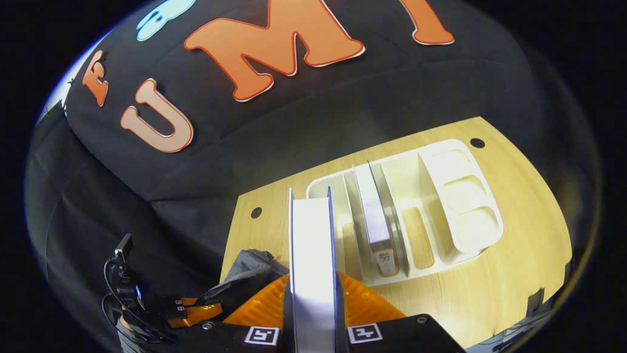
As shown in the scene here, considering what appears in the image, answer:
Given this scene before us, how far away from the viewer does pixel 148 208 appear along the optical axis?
75.5 cm

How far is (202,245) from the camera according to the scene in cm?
95.5

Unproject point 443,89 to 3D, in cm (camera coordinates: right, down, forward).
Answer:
(39.3, -31.6, 43.8)

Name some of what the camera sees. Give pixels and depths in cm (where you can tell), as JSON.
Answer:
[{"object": "bag", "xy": [248, 271]}, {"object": "white bookshelf", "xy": [463, 204], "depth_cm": 26.1}, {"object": "book", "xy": [311, 263], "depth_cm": 12.1}]

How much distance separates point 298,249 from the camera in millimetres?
127

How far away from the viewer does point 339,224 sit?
51.1 cm

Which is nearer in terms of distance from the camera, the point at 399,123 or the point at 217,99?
the point at 217,99

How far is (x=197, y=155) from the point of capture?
62.4 cm

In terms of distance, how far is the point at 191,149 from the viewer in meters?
0.595

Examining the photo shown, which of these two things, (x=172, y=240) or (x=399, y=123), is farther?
(x=172, y=240)

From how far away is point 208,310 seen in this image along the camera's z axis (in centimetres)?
23.4

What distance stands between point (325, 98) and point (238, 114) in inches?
9.84

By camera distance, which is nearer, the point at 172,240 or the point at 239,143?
the point at 239,143

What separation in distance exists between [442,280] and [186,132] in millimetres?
848

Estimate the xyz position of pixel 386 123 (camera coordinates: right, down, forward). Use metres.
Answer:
(0.232, -0.197, 0.567)

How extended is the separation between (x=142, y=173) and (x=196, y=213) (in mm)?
374

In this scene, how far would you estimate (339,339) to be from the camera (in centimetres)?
5.4

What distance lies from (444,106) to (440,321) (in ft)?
2.221
